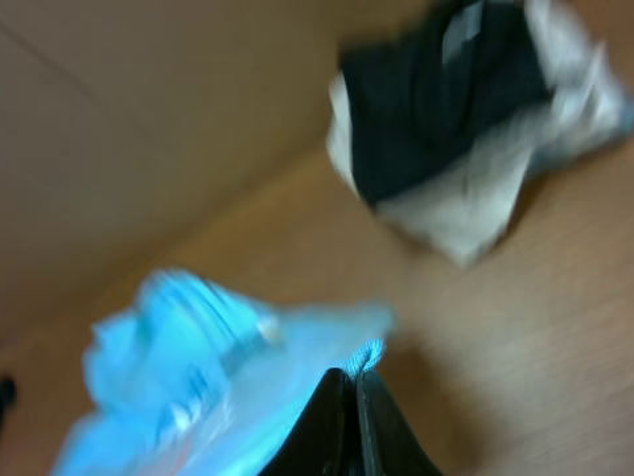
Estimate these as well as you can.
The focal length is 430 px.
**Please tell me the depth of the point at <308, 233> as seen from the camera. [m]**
The point at <308, 233> sits about 0.580 m away.

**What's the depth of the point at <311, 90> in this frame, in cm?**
That's 56.5 cm.

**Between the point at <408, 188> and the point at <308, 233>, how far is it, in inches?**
Around 8.5 in, point to point.

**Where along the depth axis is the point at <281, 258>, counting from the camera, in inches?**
Roughly 23.0 in.

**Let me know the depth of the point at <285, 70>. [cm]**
Maybe 52.6 cm.

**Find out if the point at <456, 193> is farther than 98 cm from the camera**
No

